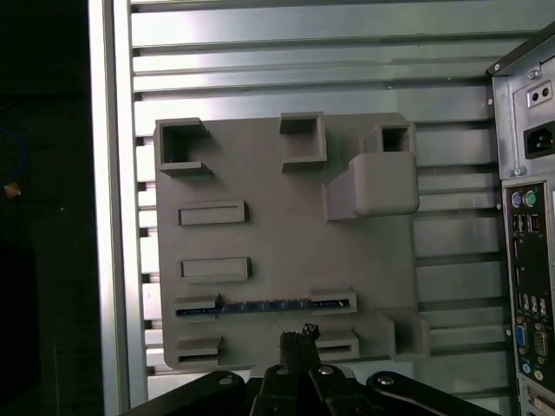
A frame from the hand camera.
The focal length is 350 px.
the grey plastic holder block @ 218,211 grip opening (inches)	0.7
